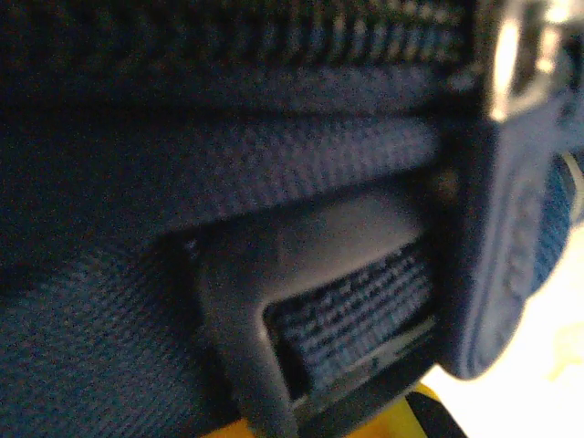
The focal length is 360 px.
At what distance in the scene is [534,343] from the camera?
183 millimetres

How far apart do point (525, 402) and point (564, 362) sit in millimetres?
38

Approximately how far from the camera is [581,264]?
20.5cm

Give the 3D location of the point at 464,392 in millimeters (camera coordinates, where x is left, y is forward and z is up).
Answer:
(-80, 160, -77)

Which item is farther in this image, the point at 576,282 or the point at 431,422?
the point at 576,282

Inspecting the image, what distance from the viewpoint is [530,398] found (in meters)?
0.180

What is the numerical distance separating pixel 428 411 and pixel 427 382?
10.6cm

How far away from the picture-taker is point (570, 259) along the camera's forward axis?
0.201m

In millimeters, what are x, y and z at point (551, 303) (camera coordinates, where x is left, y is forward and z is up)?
(-143, 191, -44)

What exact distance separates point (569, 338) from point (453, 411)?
9.5cm

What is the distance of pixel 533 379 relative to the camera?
18.1 cm

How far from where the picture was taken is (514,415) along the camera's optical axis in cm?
17.3

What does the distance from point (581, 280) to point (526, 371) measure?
0.069 m

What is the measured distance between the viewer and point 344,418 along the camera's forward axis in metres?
0.058

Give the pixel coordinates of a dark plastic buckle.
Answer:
(301, 265)

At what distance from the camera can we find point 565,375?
19.3 centimetres
